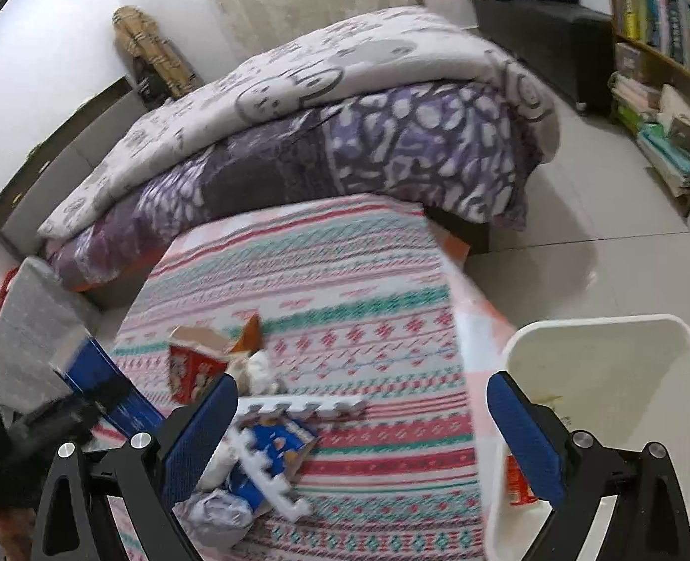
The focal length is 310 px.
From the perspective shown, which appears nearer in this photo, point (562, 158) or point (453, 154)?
point (453, 154)

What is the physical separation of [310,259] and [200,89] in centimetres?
194.9

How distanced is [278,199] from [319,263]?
190 mm

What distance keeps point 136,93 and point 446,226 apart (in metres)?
2.551

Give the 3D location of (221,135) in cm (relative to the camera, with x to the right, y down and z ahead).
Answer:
(-25.0, -28.9, 53.3)

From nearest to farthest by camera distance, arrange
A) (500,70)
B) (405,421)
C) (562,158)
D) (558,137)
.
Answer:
1. (405,421)
2. (500,70)
3. (558,137)
4. (562,158)

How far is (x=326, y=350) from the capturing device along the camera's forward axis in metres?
0.299

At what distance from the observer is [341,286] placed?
0.336 meters

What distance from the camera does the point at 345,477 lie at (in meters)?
0.220

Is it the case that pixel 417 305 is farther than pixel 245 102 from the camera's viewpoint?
No

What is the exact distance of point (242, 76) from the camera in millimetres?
1020

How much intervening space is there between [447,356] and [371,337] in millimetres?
75

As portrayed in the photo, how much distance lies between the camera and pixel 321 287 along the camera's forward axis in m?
0.344

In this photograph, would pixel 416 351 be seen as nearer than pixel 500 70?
Yes

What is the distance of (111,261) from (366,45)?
2.899 feet

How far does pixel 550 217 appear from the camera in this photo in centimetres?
58.8

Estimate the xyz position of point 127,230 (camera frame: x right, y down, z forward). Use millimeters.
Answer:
(-567, -133, 645)

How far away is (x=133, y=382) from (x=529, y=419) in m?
0.517

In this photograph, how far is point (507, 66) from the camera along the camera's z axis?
12.83 inches

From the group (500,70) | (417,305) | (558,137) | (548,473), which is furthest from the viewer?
(558,137)

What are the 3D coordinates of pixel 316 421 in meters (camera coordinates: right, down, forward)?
(-0.027, 0.128, 0.259)

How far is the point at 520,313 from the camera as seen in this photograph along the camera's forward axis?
1.649 ft

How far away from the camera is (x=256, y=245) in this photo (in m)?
0.433
